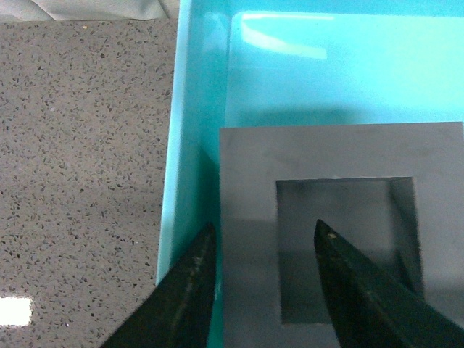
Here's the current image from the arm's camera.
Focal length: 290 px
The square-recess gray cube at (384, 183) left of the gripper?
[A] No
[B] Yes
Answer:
A
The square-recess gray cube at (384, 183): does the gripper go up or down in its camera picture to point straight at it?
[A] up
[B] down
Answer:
A
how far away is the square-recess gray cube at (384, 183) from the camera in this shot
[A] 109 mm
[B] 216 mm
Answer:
A
